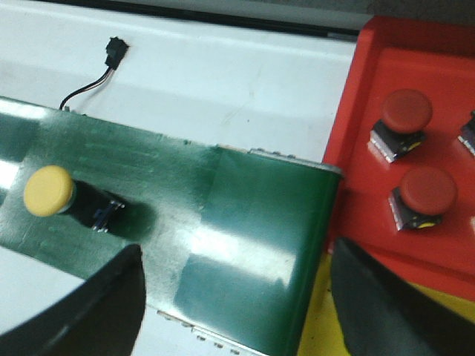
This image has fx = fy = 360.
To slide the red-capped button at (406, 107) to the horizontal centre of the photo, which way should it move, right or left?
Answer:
Left.
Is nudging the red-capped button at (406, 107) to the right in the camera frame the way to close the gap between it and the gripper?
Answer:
No.
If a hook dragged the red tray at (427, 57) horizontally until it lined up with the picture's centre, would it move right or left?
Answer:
Left.
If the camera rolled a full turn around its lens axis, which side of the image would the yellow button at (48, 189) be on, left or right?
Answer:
Left.
